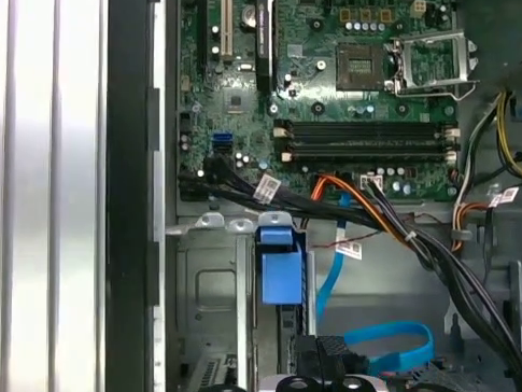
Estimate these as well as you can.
Width of the blue bracket at pixel (282, 267) please. Tell me briefly. -> Close to 0.02 metres.
What's the distance to the blue bracket at pixel (282, 267) from the camera position? Tell me briefly. -> Somewhere near 0.22 metres.
From the image, estimate how long the blue bracket at pixel (282, 267) really is. Tell me briefly. -> Estimated 0.04 metres.
